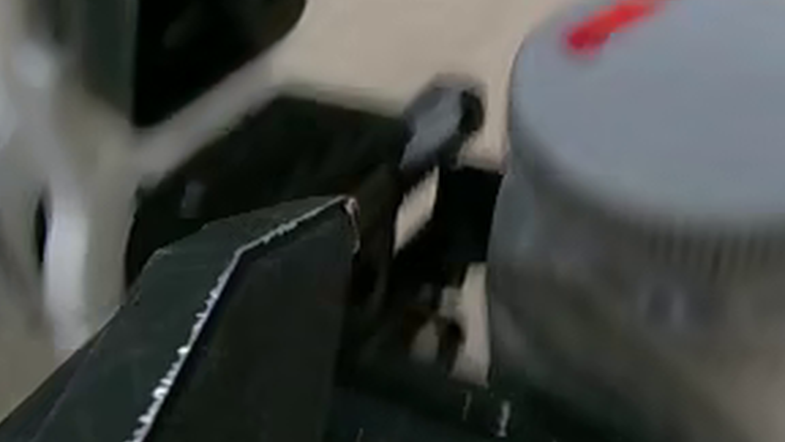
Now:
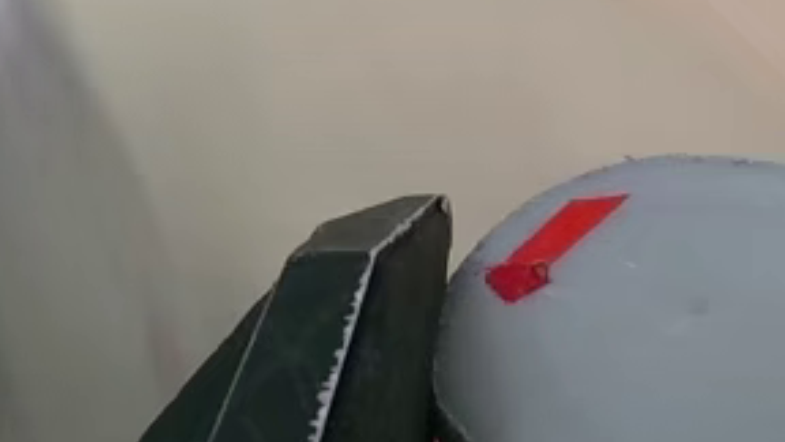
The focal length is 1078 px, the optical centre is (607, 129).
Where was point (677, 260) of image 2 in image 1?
moved
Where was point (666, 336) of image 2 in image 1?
moved
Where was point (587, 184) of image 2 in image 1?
moved
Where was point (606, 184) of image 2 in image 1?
moved
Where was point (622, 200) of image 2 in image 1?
moved
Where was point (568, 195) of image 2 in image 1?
moved
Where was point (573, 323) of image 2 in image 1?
moved
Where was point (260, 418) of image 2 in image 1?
on the gripper
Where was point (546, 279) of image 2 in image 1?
moved
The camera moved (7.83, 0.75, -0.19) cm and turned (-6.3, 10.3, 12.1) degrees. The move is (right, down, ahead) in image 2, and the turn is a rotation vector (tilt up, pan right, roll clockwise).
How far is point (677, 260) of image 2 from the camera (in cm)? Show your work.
Same point in image 1: it moved, so can't triangulate
Depth by eye ≈ 9.4 cm
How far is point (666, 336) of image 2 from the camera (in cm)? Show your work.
Same point in image 1: it moved, so can't triangulate
Depth by eye ≈ 8.7 cm
